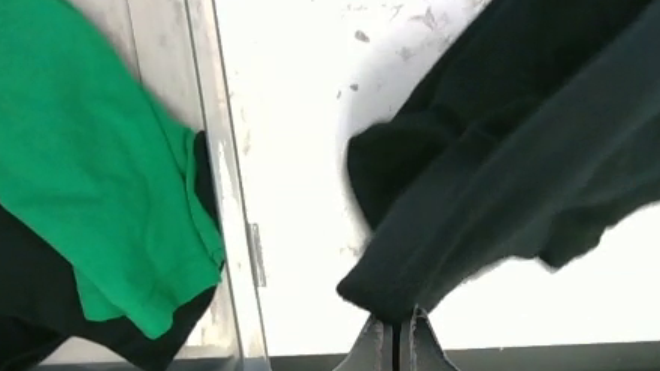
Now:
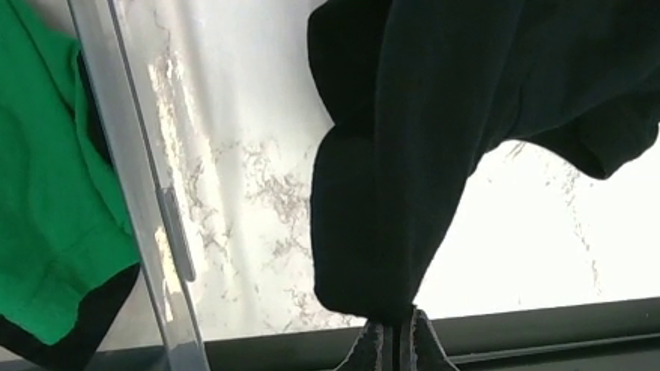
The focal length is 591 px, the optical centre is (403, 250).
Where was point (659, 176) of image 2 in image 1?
[619, 242]
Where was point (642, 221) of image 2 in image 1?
[607, 278]
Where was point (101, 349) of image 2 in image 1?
[178, 357]
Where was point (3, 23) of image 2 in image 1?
[145, 116]
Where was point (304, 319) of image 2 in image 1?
[333, 343]
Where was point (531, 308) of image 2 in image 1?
[516, 346]
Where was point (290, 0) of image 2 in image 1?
[337, 105]
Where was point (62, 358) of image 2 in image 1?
[150, 359]
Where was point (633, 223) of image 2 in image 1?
[599, 279]
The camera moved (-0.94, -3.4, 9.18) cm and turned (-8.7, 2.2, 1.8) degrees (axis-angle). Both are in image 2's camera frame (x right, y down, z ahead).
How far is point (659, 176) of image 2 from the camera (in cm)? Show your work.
Same point in image 1: (619, 242)
Lens distortion: small
Without the rotation = (619, 242) rotated by (8.7, -2.2, -1.8) degrees = (595, 146)
Disparity in x = 595 − 659 = -64 px
Pixels from centre = 595 − 403 = 192 px
Depth = (focal length × move right − pixels from centre × move ahead) / disparity = (591 × (-0.94) − 192 × 9.18) / (-64) = (-555.54 − 1762.56) / (-64) = -2318.1 / (-64) = 36.2 cm
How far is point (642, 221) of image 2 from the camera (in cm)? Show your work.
Same point in image 1: (607, 278)
Lens distortion: small
Without the rotation = (607, 278) rotated by (8.7, -2.2, -1.8) degrees = (582, 182)
Disparity in x = 582 − 642 = -60 px
Pixels from centre = 582 − 403 = 179 px
Depth = (focal length × move right − pixels from centre × move ahead) / disparity = (591 × (-0.94) − 179 × 9.18) / (-60) = (-555.54 − 1643.22) / (-60) = -2198.76 / (-60) = 36.6 cm
